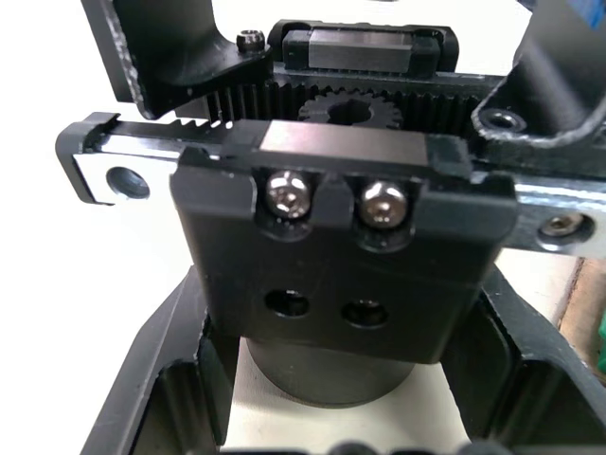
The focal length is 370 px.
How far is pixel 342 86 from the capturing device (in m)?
0.068

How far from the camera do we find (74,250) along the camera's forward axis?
4.71 inches

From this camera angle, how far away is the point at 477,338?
66 mm

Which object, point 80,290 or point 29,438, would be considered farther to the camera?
point 80,290

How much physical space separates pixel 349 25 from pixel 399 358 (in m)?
0.061

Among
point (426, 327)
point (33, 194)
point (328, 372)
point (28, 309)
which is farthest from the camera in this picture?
point (33, 194)

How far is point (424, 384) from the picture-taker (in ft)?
0.299

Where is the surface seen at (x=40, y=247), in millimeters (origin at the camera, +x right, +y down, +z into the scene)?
(-84, 8, 120)

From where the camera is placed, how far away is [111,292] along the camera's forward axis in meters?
0.108

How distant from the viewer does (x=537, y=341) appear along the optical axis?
59 mm

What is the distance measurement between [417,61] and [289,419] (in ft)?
0.263

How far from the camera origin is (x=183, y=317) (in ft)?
0.215

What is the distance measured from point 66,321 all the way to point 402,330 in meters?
0.092

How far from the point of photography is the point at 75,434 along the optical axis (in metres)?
0.082

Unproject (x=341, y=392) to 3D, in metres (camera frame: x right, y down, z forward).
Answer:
(0.008, 0.036, 0.080)

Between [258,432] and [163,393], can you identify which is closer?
[163,393]

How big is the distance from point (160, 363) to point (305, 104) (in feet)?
0.155

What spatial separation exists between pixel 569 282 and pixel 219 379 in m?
0.109

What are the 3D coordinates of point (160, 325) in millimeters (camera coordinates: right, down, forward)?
(-25, 18, 65)

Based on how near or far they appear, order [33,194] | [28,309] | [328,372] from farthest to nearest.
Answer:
[33,194] → [28,309] → [328,372]

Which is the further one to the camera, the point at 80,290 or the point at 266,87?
the point at 80,290

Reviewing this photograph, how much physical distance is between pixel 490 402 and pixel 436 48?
0.062 meters

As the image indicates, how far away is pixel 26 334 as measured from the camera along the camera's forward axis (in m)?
0.098
